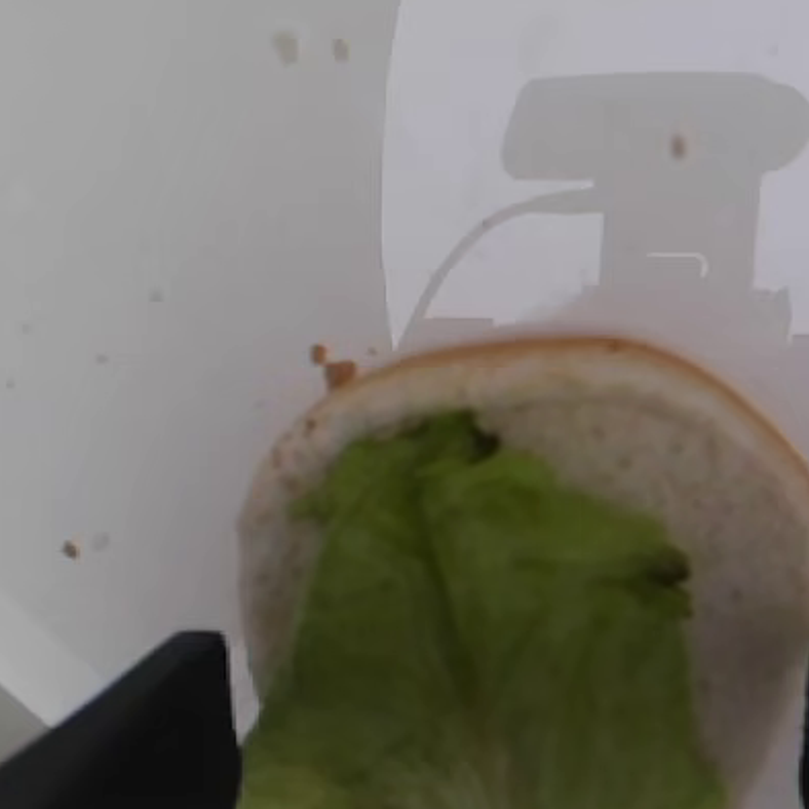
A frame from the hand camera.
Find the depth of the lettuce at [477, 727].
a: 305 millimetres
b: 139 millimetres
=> b: 139 millimetres
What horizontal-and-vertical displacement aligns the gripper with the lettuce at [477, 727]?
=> Left: 6 millimetres, then down: 14 millimetres.
